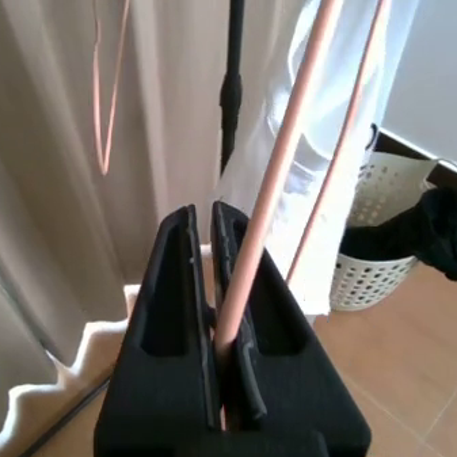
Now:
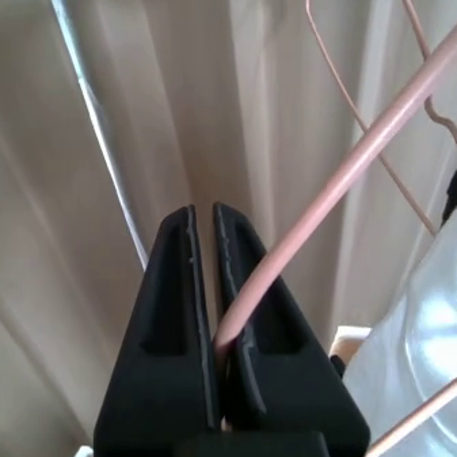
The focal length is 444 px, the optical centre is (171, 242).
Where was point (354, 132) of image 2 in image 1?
[139, 61]
